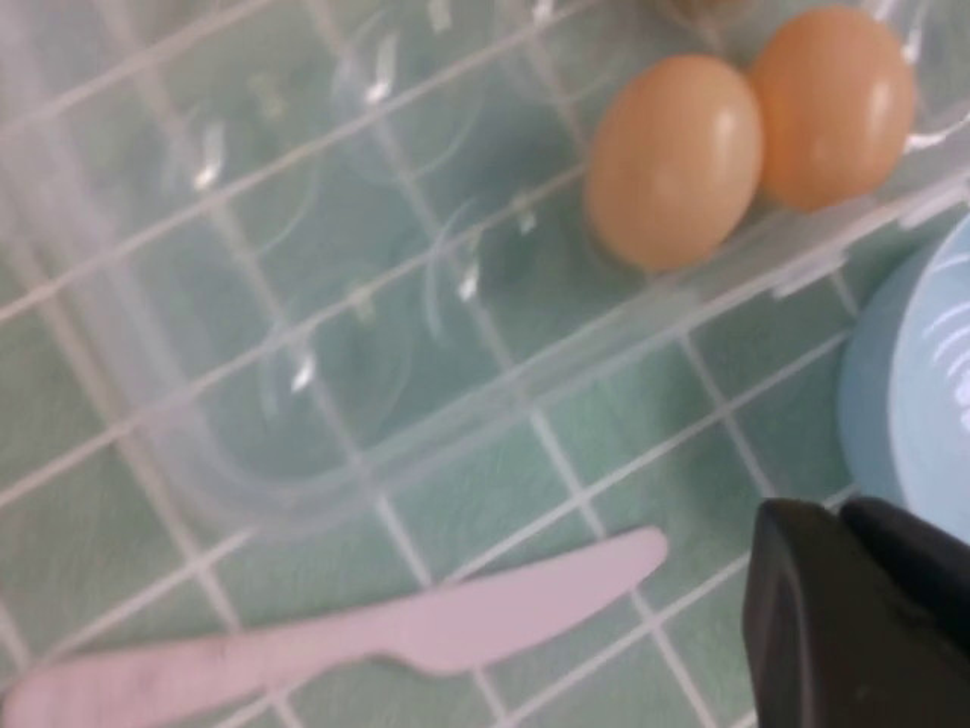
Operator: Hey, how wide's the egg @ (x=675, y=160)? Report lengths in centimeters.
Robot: 4.6 cm
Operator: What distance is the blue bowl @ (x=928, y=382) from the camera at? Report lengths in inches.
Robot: 11.2 in
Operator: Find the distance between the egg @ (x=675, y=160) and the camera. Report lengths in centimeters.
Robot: 22.9 cm
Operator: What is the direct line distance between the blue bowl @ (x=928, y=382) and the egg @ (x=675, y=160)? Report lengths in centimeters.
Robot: 11.8 cm
